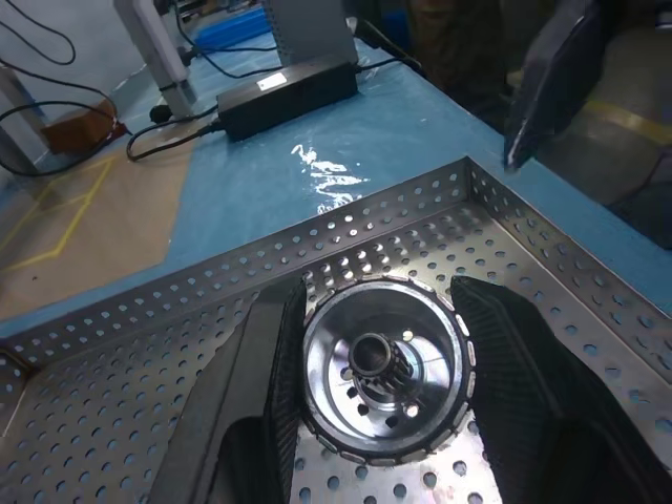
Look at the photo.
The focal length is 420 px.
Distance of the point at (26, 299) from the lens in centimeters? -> 43.6cm
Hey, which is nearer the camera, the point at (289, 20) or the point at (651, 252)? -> the point at (651, 252)
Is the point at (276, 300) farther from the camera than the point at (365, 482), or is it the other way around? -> the point at (365, 482)
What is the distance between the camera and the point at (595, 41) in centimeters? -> 13.3cm
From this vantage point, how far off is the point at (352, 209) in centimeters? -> 33.6cm
